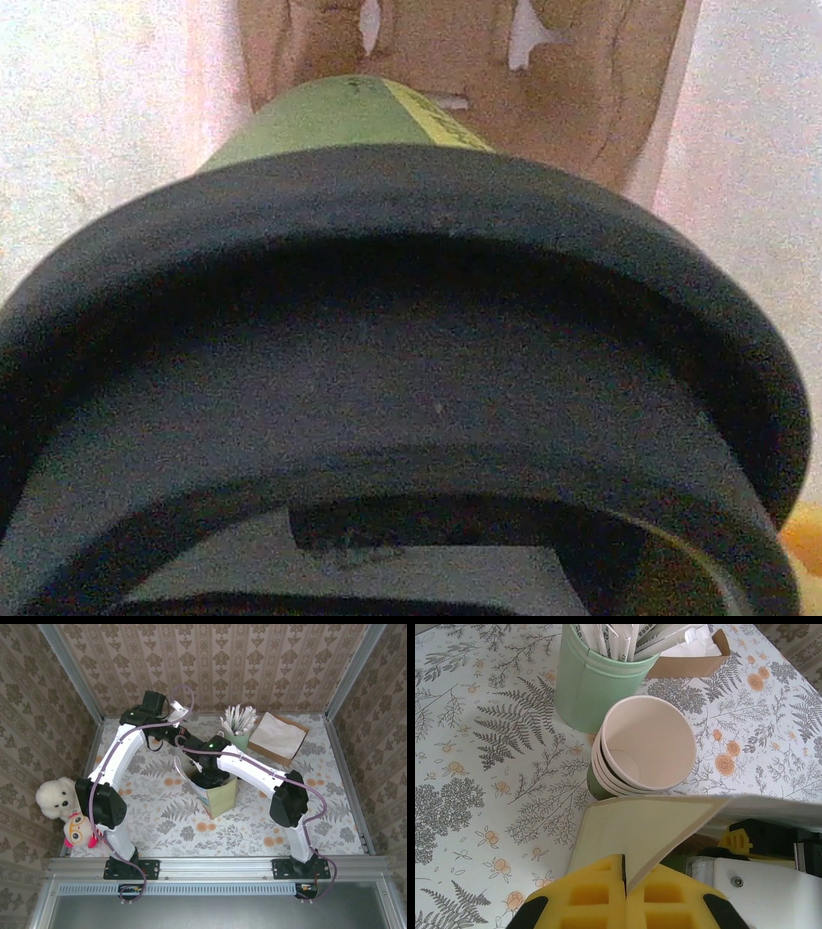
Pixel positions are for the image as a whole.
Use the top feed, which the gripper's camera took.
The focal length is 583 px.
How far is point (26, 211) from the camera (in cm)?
20.4
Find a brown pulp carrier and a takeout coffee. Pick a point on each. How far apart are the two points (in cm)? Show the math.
Brown pulp carrier: pixel (478, 52), depth ≈ 17.9 cm
Takeout coffee: pixel (362, 410), depth ≈ 4.9 cm
Gap in the image plane ≈ 8.8 cm
Depth gap = 17.9 - 4.9 = 13.0 cm
Total distance = √(gap in the image plane² + depth gap²) = √(8.8² + 13.0²) = 15.7 cm
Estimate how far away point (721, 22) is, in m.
0.18
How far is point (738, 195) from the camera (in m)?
0.20
